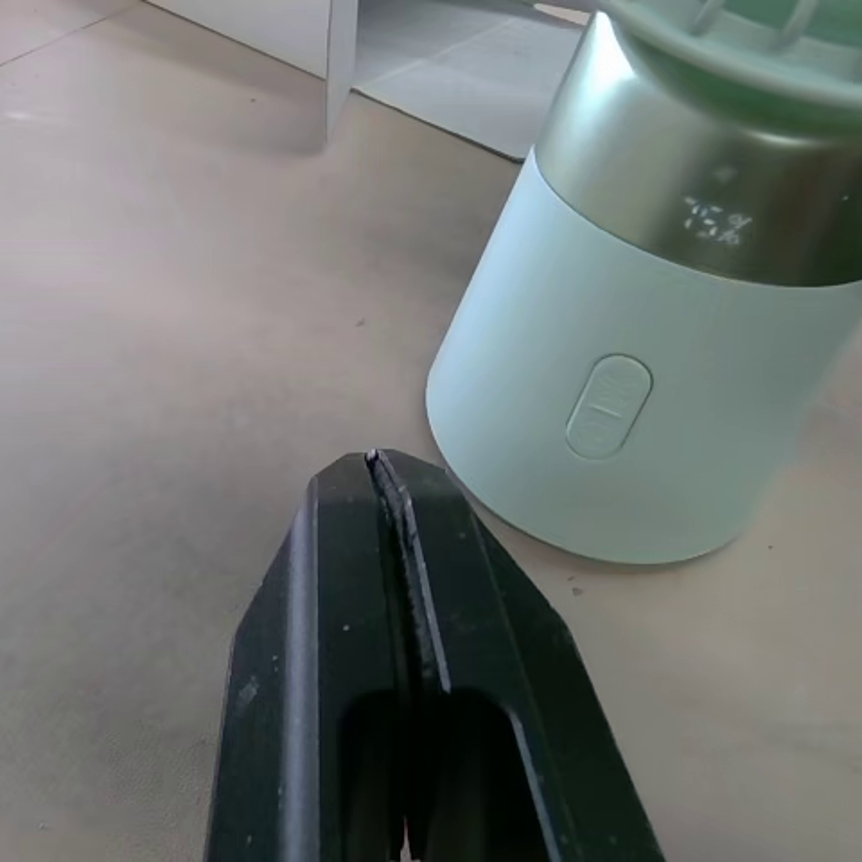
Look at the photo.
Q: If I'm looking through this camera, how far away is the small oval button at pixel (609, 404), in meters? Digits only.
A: 0.134
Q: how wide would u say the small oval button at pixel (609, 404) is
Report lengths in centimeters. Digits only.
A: 1.1
